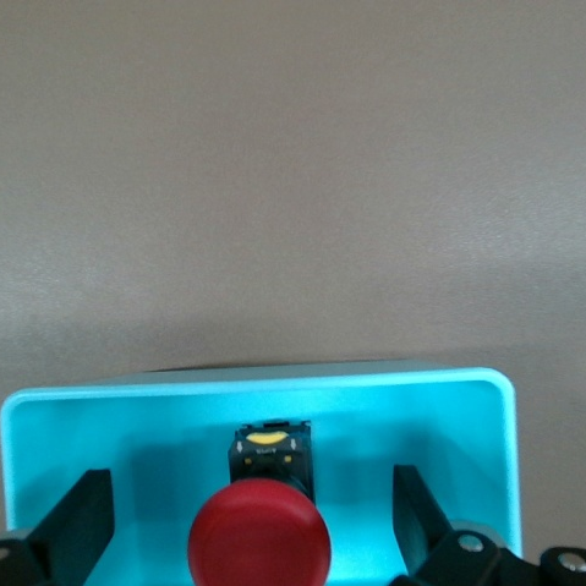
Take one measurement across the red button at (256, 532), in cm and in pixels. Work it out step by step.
True span ≈ 3.5 cm
Opposite edges: (191, 532), (327, 532)
Apparent span = 327 - 191 = 136 px
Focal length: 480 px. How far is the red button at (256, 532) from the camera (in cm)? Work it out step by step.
Distance = focal length × true span / apparent span = 480 × 3.5 / 136 = 12.4 cm
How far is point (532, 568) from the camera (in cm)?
10.3
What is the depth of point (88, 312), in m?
0.204
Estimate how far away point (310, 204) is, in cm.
19.9
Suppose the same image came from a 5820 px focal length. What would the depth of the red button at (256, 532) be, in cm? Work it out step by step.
Distance = focal length × true span / apparent span = 5820 × 3.5 / 136 = 149.8 cm
